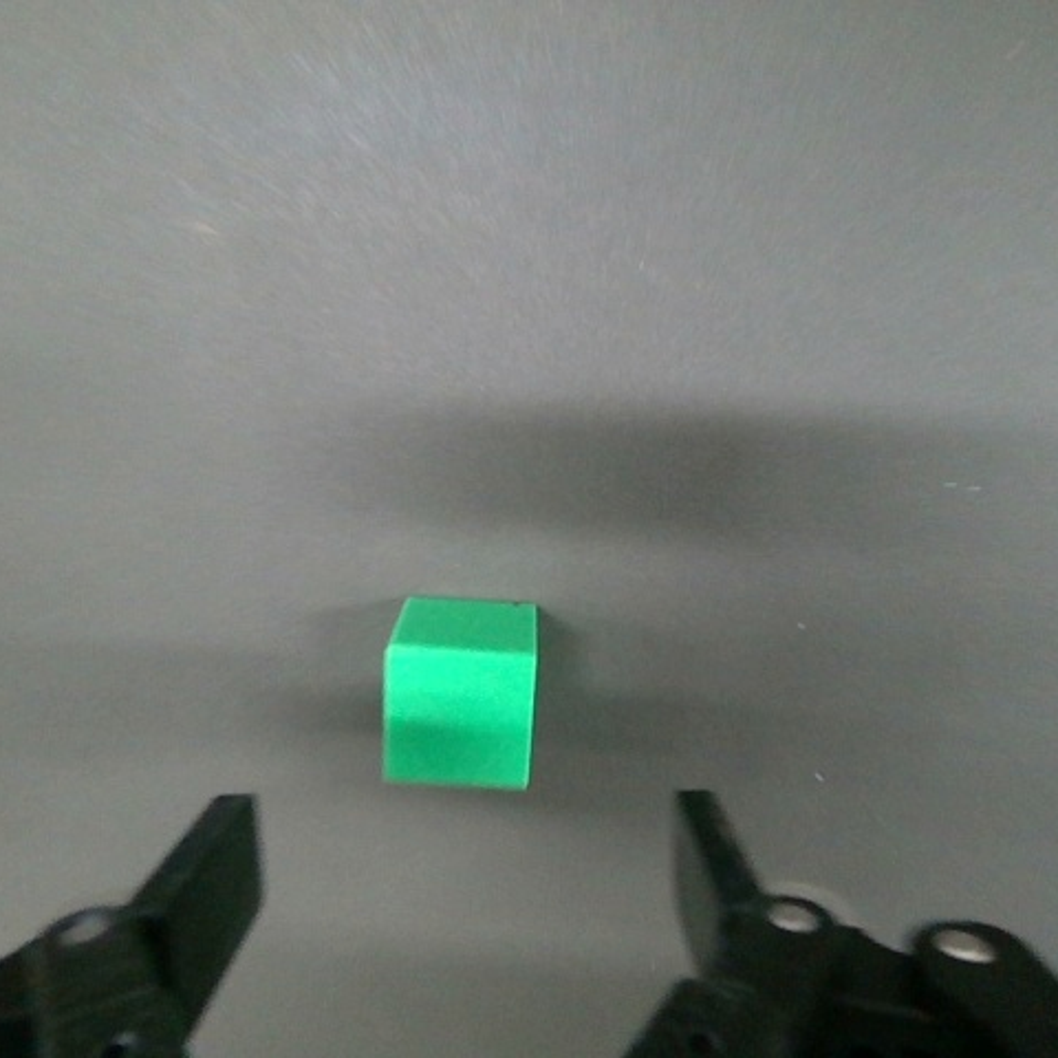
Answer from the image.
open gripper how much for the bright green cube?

1.3 in

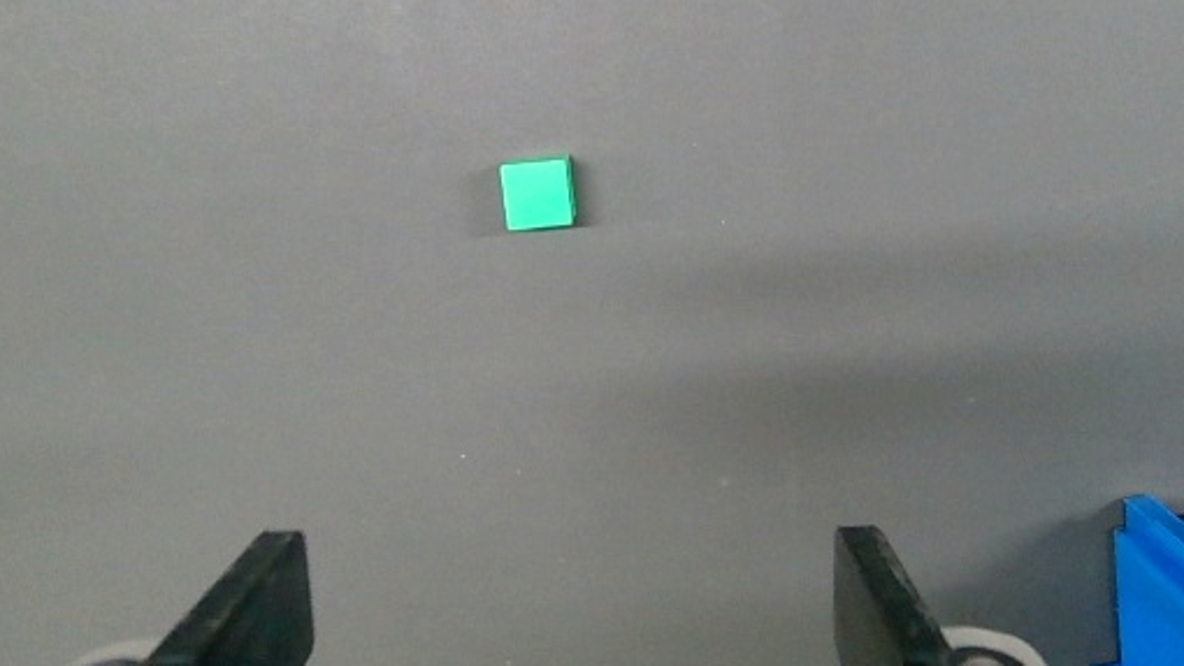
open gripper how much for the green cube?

1.5 in

